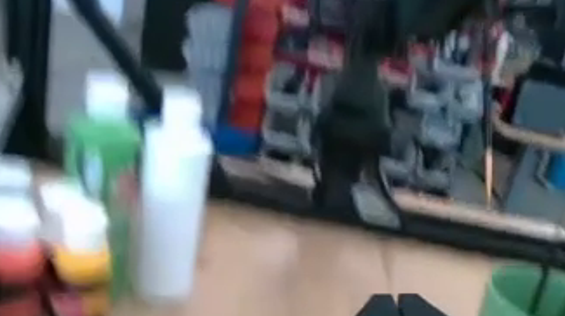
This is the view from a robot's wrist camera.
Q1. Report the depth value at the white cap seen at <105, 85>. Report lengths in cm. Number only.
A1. 39.0

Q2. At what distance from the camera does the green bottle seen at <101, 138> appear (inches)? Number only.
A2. 15.2

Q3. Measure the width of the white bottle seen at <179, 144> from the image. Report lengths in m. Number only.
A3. 0.047

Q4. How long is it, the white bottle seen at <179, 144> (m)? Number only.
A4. 0.166

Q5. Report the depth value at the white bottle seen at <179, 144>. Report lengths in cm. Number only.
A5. 40.4

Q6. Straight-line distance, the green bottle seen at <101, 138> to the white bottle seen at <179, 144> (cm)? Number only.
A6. 5.2

